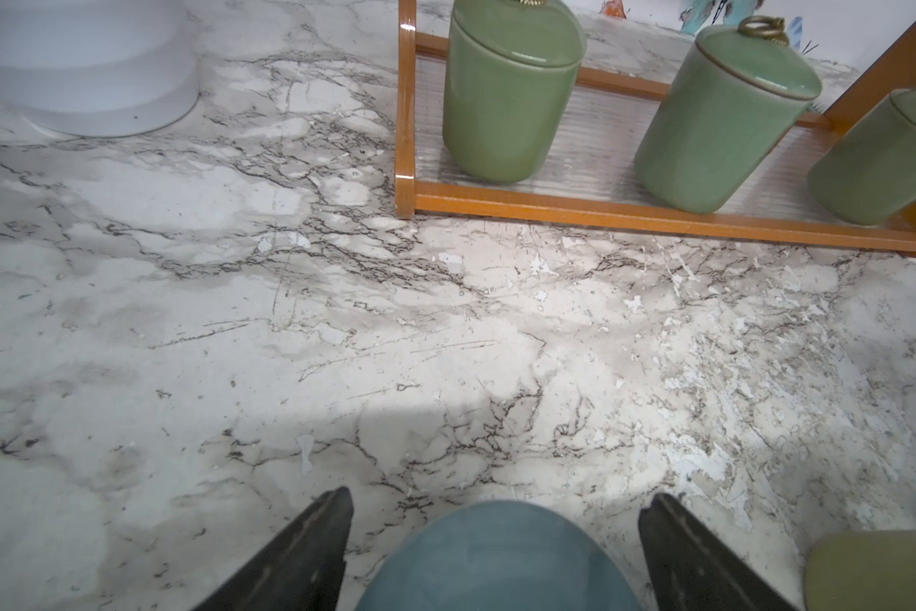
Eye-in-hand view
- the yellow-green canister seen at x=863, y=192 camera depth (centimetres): 27.4
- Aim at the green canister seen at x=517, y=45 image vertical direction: up
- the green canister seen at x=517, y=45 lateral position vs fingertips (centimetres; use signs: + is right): +1.1
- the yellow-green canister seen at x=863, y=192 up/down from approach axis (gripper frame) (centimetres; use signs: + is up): +4.4
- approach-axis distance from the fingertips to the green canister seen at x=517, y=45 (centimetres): 13.9
